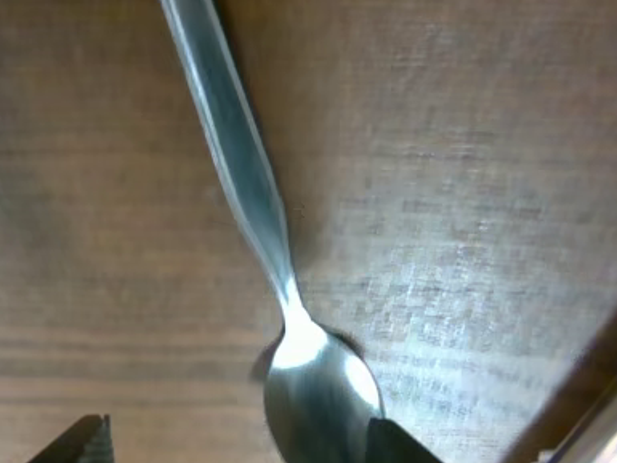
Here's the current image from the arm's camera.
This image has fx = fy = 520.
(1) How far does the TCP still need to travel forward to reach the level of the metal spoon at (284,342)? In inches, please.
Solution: 1.2
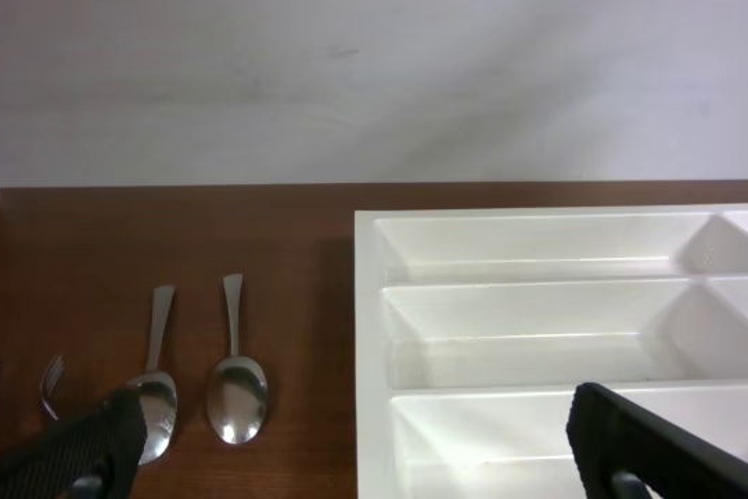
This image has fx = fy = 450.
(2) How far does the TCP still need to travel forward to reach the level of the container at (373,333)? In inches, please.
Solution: 6.6
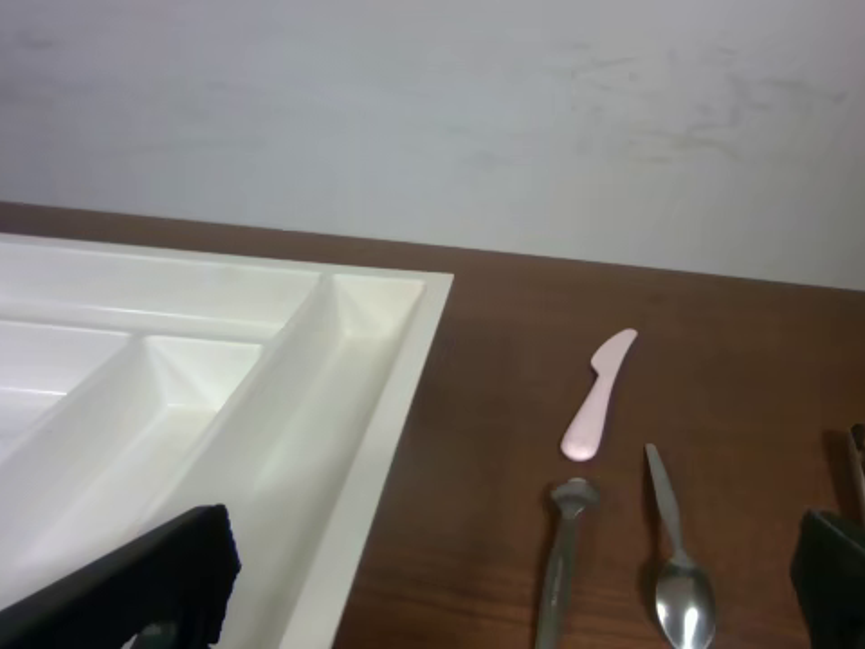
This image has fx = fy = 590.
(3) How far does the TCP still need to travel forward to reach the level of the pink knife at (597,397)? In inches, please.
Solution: 10.9
